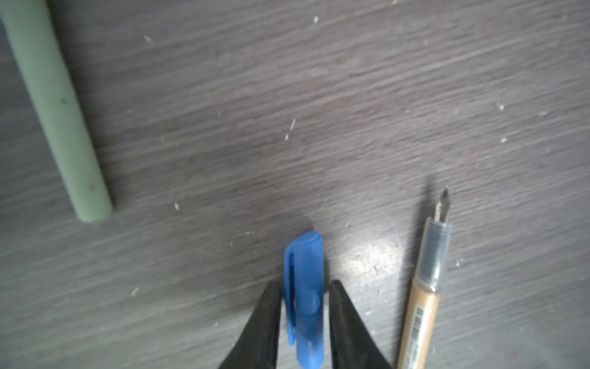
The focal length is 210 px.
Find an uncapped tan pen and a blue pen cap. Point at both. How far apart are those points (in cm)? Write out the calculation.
Uncapped tan pen: at (428, 287), depth ~ 9.6 cm
Blue pen cap: at (306, 271), depth ~ 8.8 cm
Gap in the image plane ~ 5.8 cm
Depth gap = 9.6 - 8.8 = 0.8 cm
Distance = sqrt(gap in the image plane**2 + depth gap**2) = sqrt(5.8**2 + 0.8**2) = 5.9 cm
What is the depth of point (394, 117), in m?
0.09
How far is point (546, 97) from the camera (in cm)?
9.6
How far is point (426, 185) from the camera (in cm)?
9.7
